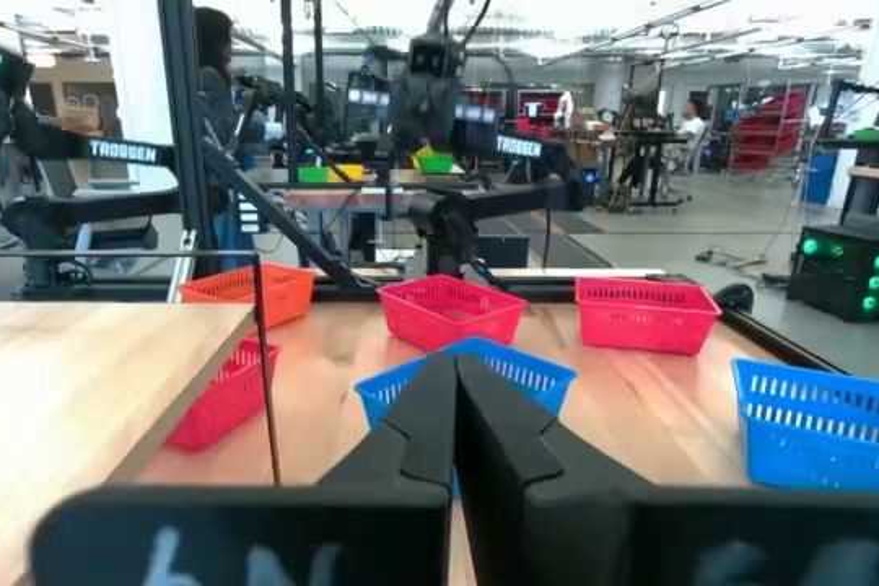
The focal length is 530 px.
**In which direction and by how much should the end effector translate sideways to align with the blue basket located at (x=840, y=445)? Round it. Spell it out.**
Twenty-eight centimetres right.

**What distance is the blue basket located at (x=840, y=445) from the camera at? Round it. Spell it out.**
Thirty-five centimetres.

